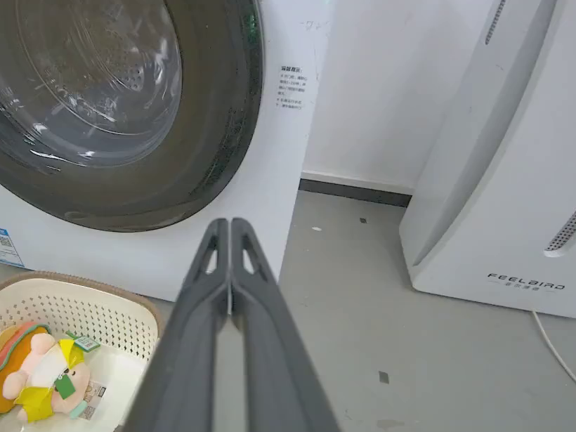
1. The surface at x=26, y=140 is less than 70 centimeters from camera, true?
yes
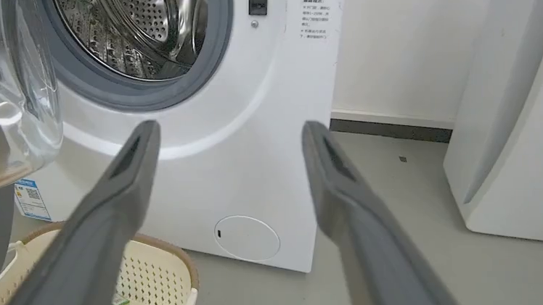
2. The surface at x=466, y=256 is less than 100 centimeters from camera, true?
yes
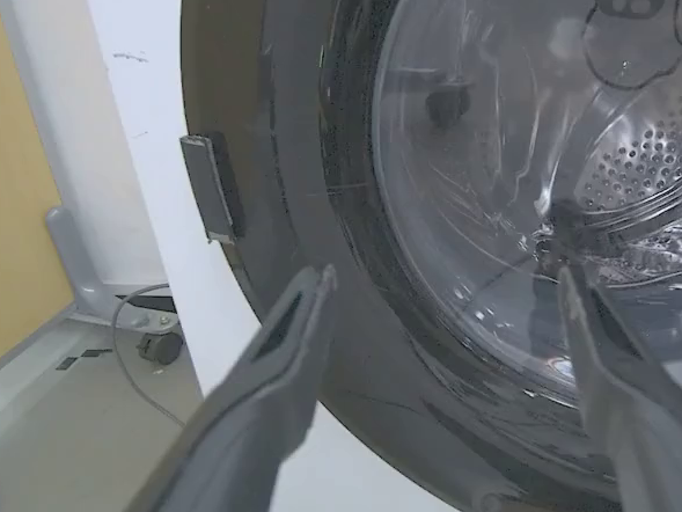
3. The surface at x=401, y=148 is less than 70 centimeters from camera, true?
yes
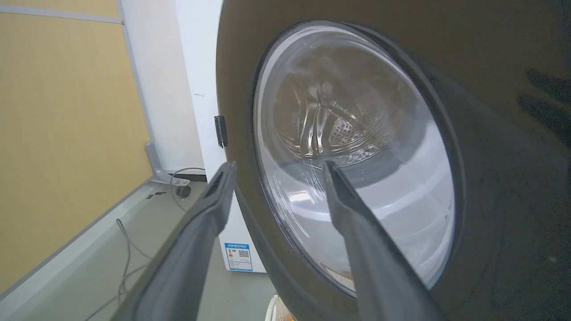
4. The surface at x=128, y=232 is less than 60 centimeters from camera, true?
no
